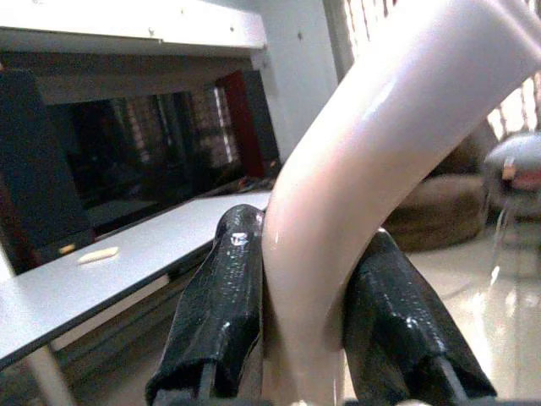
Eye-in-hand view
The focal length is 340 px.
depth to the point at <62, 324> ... 0.714 m
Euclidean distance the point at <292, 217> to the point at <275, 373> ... 0.037 m
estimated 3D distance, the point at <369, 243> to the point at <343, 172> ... 0.019 m
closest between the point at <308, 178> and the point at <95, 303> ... the point at <308, 178>
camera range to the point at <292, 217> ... 0.061 m
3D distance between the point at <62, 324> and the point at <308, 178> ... 0.831 m
